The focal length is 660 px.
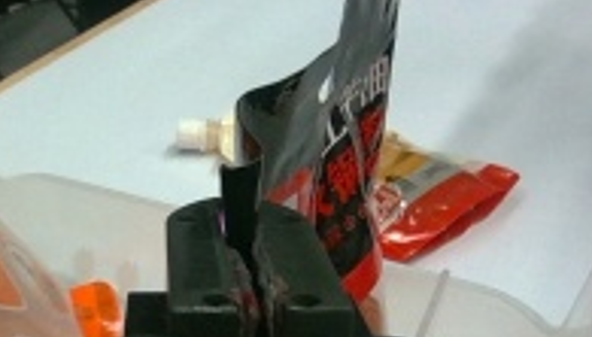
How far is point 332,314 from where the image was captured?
7.9cm

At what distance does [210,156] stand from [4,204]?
5.72 inches

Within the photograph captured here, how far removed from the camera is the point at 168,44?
54.6 cm

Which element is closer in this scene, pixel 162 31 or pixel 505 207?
pixel 505 207

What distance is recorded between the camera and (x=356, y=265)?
16.2 cm

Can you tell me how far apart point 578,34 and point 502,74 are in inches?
3.38

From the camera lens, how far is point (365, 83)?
14.5 cm

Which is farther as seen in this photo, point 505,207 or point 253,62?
point 253,62

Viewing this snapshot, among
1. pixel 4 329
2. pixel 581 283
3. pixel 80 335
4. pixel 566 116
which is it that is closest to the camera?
pixel 4 329

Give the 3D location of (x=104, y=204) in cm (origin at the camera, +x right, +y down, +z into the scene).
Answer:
(-8.1, 1.5, 27.0)

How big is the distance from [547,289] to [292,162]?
20.0cm

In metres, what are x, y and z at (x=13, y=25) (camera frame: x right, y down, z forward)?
(-1.066, -0.548, 2.414)

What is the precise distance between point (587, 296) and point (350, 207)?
177mm

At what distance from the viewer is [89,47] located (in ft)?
1.784

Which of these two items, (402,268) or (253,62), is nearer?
(402,268)

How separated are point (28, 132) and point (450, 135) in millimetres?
265

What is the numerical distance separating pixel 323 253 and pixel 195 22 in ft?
1.693

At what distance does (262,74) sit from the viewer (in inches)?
19.15

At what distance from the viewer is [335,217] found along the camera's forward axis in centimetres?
15.1

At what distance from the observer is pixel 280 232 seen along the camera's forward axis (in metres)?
0.100

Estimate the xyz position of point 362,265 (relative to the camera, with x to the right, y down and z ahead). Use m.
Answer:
(0.016, 0.024, 0.164)

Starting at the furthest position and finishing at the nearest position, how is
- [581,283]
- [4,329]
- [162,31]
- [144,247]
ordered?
[162,31] > [581,283] > [144,247] > [4,329]

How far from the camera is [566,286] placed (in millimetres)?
297
